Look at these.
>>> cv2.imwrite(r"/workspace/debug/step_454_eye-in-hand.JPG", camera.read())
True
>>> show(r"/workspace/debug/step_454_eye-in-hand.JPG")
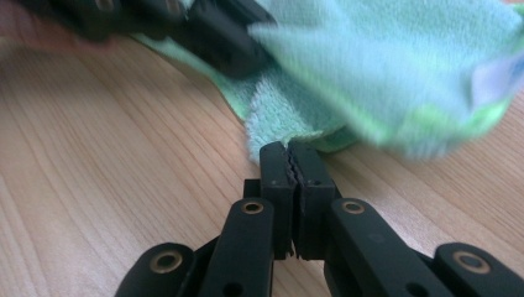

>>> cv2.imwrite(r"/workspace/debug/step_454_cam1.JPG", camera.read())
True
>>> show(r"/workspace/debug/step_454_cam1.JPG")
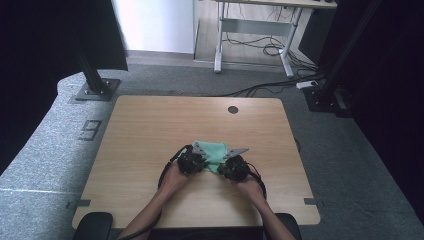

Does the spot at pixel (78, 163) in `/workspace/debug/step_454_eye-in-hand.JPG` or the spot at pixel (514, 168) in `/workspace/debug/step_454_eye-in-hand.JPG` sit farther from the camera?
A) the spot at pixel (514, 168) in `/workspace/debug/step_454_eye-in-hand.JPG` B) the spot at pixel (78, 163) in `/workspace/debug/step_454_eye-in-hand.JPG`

B

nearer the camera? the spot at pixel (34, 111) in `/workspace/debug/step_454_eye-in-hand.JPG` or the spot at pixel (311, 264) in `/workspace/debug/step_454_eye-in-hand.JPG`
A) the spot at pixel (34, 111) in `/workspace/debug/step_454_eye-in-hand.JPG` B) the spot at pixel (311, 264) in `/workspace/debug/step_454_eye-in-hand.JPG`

B

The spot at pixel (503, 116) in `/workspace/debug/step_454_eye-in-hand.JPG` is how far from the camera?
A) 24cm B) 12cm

B

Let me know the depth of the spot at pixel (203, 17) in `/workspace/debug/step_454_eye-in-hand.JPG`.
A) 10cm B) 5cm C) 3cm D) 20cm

A

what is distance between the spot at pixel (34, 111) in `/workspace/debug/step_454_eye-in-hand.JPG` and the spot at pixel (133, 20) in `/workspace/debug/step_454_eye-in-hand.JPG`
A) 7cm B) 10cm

B

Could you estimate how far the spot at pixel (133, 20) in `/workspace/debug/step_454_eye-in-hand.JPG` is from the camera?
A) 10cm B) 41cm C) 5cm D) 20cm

A

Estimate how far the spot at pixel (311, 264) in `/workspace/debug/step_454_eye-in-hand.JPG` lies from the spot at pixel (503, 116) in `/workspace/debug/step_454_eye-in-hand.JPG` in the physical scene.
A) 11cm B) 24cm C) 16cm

A

